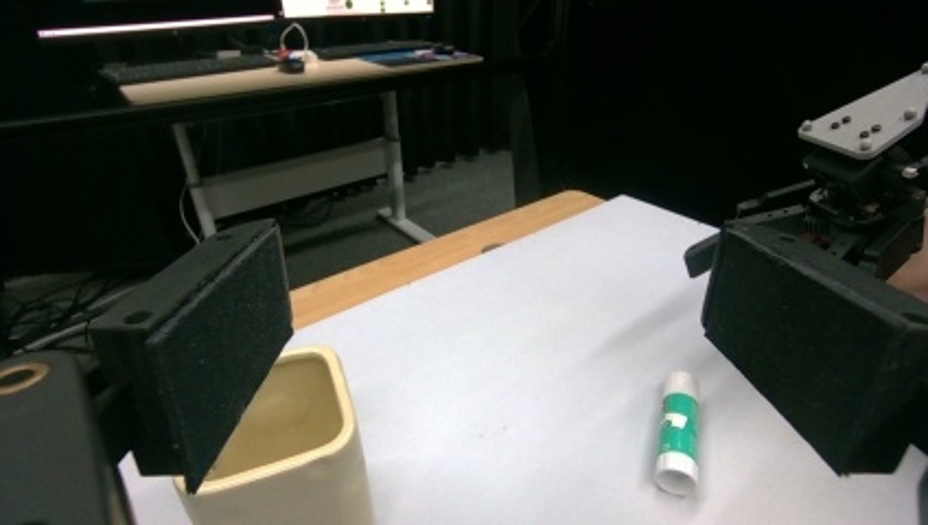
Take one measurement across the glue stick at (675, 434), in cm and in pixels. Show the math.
Actual size ≈ 2.3 cm
Opposite edges: (662, 434), (697, 434)
Size in pixels = 697 - 662 = 35 px
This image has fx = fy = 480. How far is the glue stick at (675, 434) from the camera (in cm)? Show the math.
Depth = focal length × actual size / size in pixels = 480 × 2.3 / 35 = 31.5 cm
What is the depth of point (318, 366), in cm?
27.0
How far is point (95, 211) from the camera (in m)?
1.489
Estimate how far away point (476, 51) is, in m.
2.581
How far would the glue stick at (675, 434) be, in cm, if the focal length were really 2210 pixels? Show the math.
Depth = focal length × actual size / size in pixels = 2210 × 2.3 / 35 = 145.2 cm
